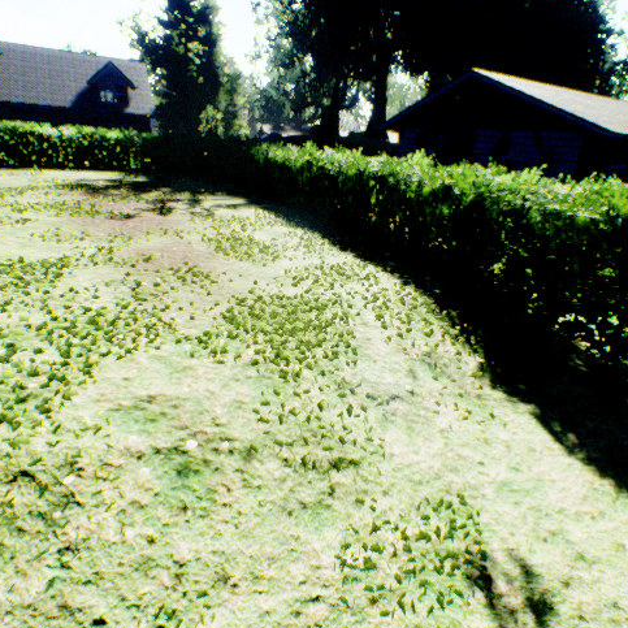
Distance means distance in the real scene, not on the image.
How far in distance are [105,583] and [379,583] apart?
7.19ft

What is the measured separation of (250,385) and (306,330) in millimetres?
1445

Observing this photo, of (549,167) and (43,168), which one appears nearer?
(549,167)

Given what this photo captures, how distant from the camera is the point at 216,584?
11.6 feet

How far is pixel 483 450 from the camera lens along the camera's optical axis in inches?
202

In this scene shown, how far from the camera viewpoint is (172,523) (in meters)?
3.77

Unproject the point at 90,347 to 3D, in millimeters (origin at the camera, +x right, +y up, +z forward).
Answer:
(-2751, -410, 5348)

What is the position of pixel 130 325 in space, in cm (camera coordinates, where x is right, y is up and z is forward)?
(-258, -16, 607)

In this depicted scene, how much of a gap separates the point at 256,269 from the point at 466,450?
561 centimetres

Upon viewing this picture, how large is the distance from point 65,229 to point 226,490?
1059 centimetres

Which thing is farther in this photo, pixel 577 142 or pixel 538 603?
pixel 577 142

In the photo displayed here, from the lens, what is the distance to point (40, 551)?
133 inches

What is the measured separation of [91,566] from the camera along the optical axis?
3.45 metres

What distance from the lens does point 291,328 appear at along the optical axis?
6.25m

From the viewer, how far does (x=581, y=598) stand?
11.7 ft

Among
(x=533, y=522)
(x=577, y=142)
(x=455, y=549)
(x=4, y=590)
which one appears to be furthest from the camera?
(x=577, y=142)

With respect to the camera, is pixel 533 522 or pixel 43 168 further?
pixel 43 168

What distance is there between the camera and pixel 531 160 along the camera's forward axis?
15.0 m

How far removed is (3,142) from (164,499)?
27985mm

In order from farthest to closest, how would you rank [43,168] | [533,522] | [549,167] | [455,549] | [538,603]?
[43,168] > [549,167] > [533,522] > [455,549] > [538,603]

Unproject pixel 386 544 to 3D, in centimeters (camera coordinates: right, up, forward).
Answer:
(71, -220, 402)

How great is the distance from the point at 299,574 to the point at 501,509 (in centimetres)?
227

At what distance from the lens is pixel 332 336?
6.42 m
